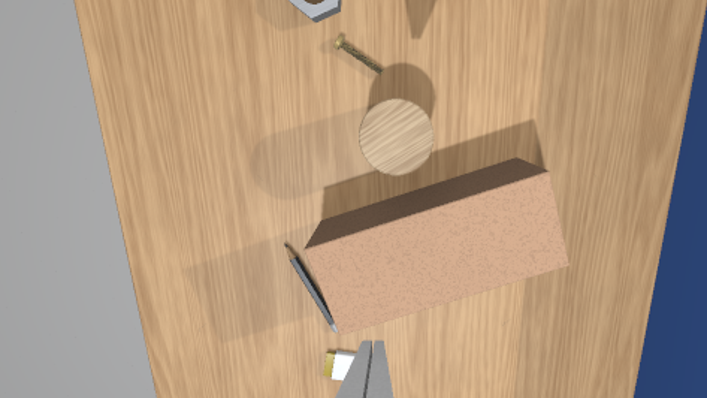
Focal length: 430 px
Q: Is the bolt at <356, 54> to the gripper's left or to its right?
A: Left, as far as I can tell.
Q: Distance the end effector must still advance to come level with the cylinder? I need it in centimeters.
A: 21cm along the approach axis.
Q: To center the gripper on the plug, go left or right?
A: Easy: left.
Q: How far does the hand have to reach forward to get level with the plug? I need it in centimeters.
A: Around 27cm forward.
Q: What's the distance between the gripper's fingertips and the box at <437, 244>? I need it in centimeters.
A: approx 20cm
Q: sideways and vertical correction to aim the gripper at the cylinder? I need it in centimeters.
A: 0cm right and 5cm up to line up with the cylinder.
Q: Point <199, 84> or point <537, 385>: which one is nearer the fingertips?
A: Point <199, 84> sits closer.
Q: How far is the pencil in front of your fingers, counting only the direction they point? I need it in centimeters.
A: 27cm from the fingertips.
